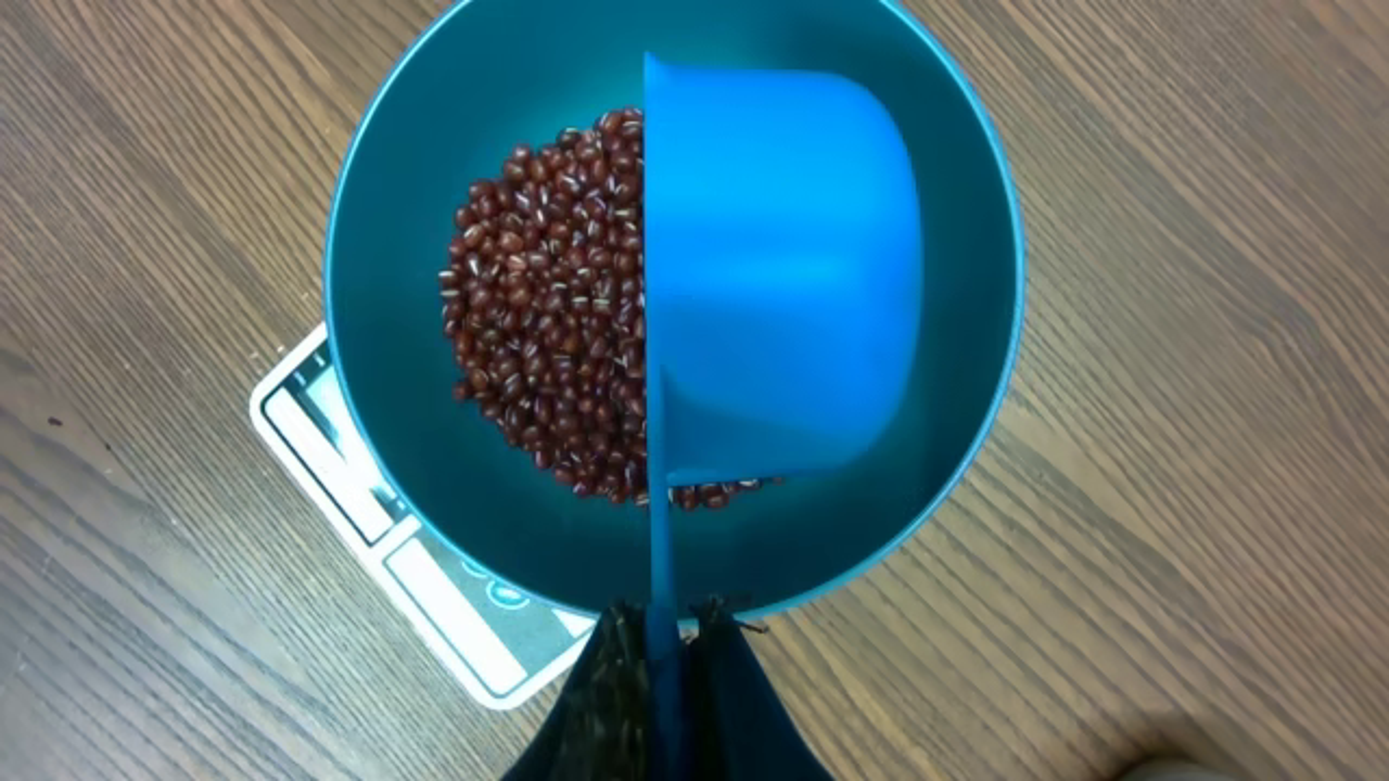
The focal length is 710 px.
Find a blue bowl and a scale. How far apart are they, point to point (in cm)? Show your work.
Blue bowl: at (474, 96), depth ~ 19.4 cm
Scale: at (504, 641), depth ~ 25.5 cm
Difference across the image ~ 17.3 cm
Depth difference = 25.5 - 19.4 = 6.1 cm
Straight-line distance = sqrt(difference across the image**2 + depth difference**2) = sqrt(17.3**2 + 6.1**2) = 18.3 cm
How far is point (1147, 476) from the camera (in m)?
0.266
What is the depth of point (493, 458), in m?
0.211
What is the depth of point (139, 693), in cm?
27.7
